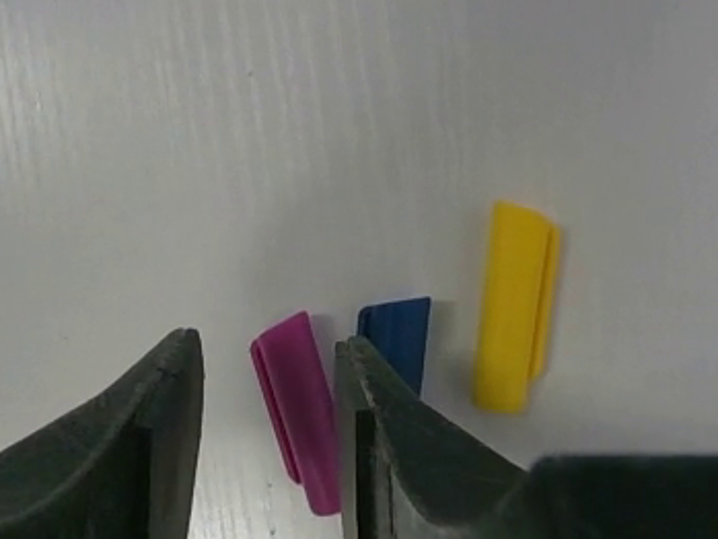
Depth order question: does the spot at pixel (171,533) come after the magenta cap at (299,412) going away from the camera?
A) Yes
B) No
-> B) No
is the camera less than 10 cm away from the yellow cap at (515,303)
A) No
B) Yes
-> A) No
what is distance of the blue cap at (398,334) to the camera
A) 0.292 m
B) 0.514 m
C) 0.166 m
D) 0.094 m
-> C) 0.166 m
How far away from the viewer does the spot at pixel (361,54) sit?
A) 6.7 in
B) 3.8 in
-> A) 6.7 in
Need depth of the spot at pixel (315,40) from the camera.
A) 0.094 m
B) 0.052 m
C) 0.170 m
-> C) 0.170 m
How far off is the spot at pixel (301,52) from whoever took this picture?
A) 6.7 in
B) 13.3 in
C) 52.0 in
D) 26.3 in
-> A) 6.7 in
